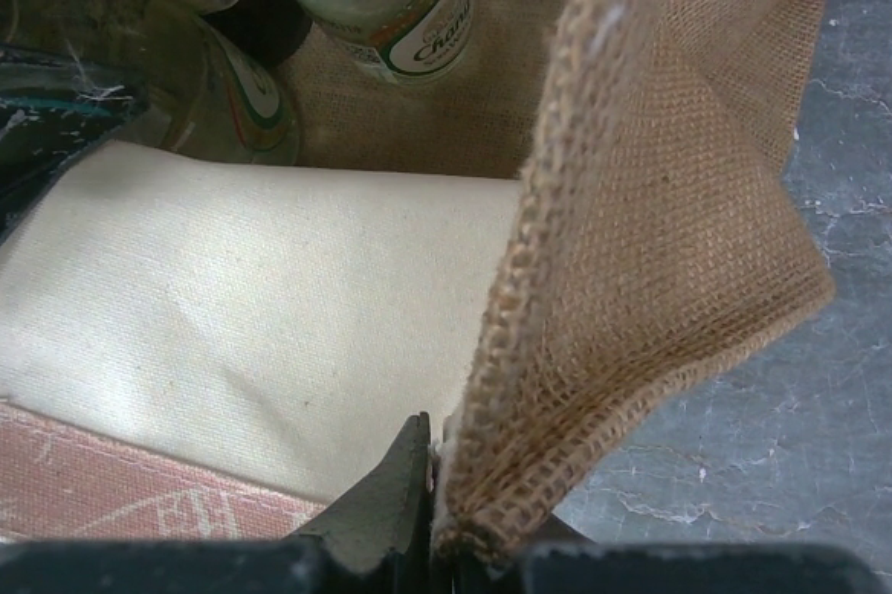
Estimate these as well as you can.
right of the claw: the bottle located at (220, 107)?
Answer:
no
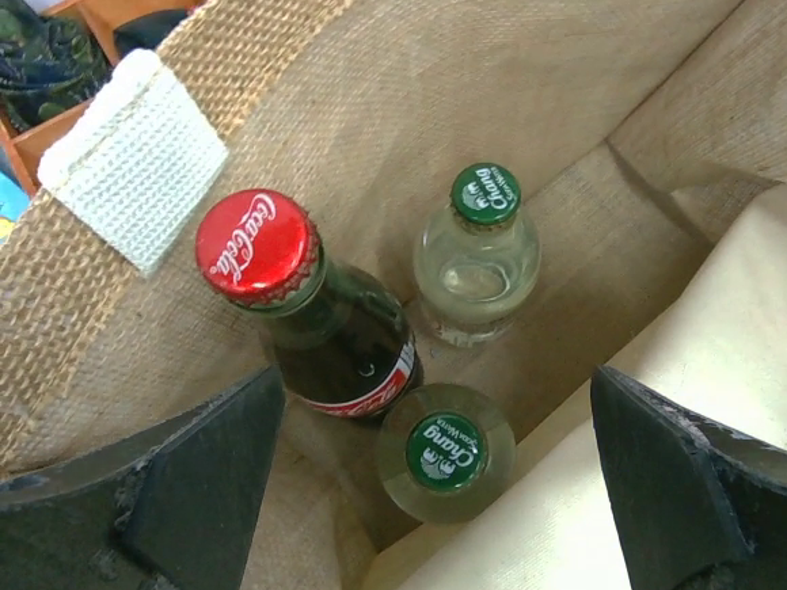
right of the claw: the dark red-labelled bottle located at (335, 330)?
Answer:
no
